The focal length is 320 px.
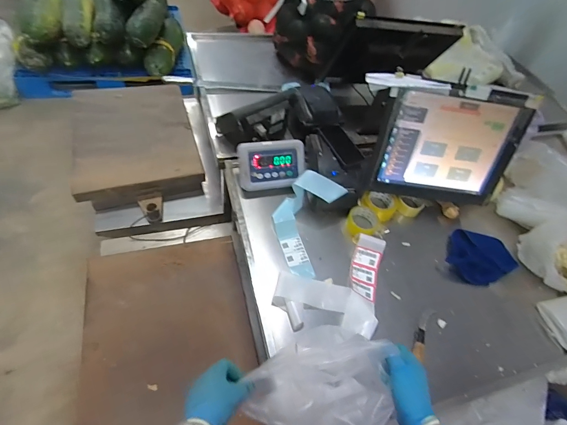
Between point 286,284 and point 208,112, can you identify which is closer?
point 286,284

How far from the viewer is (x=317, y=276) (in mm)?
857

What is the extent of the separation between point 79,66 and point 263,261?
6.967 ft

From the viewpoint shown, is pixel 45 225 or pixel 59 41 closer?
pixel 45 225

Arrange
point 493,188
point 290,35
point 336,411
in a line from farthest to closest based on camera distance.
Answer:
1. point 290,35
2. point 493,188
3. point 336,411

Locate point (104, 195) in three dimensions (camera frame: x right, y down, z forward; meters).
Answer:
(-0.645, -0.062, 1.186)

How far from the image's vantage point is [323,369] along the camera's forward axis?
53.4 centimetres

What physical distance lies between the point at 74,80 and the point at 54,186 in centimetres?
87.9

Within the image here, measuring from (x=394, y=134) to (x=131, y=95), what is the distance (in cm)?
116.8

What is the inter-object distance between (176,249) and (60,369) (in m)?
0.764

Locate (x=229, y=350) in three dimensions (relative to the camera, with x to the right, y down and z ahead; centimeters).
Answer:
(-14.9, 38.6, 91.6)

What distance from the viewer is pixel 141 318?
95.3 cm

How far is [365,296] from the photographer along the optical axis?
831 millimetres

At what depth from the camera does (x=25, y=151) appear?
75.35 inches

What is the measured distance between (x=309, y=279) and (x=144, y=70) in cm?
206.7

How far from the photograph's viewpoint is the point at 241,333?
95.2 cm

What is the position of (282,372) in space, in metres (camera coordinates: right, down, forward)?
(-0.001, 0.258, 0.527)

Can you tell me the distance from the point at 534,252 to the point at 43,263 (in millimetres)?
1904

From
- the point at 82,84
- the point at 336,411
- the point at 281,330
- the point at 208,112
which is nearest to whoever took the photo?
the point at 336,411

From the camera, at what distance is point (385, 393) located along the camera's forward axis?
522 mm

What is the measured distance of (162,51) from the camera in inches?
85.81

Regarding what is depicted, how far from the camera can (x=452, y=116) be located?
34.55 inches

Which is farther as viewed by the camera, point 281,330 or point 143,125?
point 143,125
